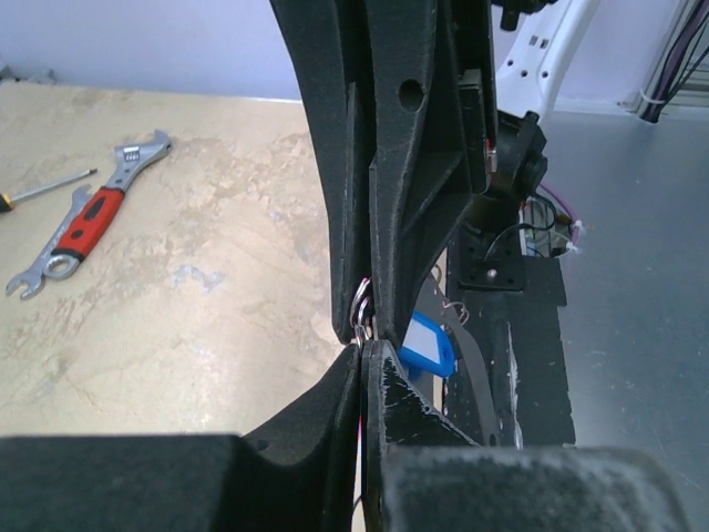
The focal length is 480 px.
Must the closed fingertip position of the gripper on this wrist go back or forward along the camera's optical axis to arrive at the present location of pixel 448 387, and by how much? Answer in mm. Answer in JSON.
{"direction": "forward", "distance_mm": 280}

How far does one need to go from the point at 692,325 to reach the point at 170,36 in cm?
80.1

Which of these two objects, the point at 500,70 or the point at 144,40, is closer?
the point at 500,70

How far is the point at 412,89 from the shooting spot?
5.82 inches

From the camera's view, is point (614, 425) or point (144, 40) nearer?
point (614, 425)

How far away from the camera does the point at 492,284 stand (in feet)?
1.606

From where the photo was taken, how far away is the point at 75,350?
0.472 m

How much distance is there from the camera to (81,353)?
471 mm

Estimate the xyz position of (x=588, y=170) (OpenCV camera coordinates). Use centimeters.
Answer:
(31.3, -12.8, 61.2)

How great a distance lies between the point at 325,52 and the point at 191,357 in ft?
1.225

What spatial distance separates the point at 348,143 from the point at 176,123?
2.069 feet

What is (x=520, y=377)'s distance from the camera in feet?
1.402

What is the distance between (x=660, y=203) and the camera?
56.8cm

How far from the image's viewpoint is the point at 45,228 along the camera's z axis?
0.580m

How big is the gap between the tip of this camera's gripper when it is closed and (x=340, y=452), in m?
0.071

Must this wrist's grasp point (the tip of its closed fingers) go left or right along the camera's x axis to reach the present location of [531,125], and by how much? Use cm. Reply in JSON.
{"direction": "right", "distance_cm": 15.4}

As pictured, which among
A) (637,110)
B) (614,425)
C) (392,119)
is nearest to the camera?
(392,119)

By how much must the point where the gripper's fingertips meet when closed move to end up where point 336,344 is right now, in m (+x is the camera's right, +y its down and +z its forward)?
(-0.022, 0.050, 0.316)

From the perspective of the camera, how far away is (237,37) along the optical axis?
0.732 m

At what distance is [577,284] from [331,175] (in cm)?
41.5

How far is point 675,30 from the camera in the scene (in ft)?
1.959

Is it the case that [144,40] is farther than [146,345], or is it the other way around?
[144,40]

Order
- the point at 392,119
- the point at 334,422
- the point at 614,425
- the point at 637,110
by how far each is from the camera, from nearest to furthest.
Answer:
the point at 334,422 < the point at 392,119 < the point at 614,425 < the point at 637,110

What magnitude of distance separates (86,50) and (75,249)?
433mm

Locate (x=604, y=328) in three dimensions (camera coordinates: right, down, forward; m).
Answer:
(0.249, 0.062, 0.455)

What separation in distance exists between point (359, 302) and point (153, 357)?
0.370 metres

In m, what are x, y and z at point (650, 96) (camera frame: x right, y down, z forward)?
(0.435, -0.248, 0.664)
